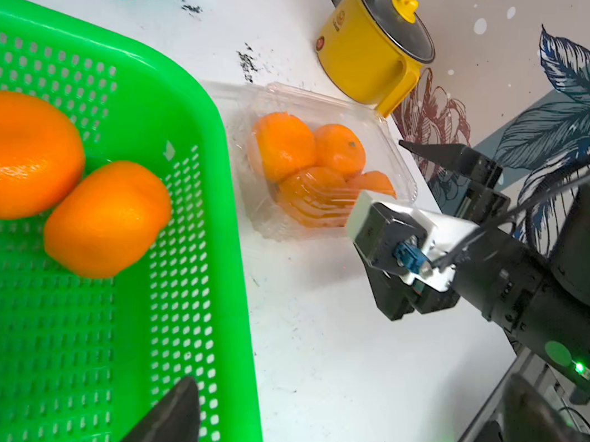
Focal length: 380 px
Prompt: What forward advance puts the fingertips level with the green tray at x=51, y=355, in millimeters? Number only.
Response: 99

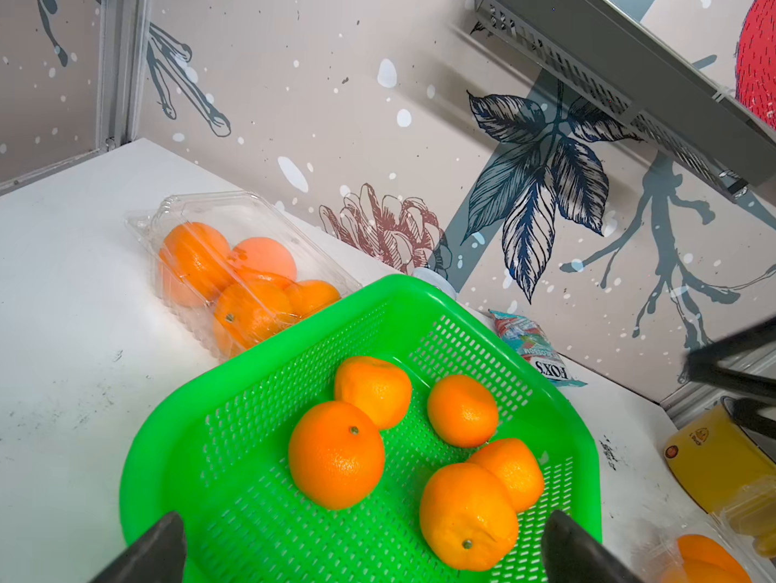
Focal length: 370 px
Prompt: What forward advance puts the fingertips level with the orange at x=336, y=455, in millimeters? Number only.
Response: 133

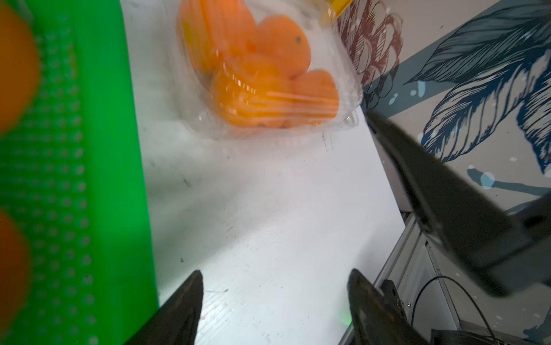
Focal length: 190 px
Prompt: What forward advance puts the fingertips level with the orange at x=284, y=43, in millimeters? Number only.
Response: 178

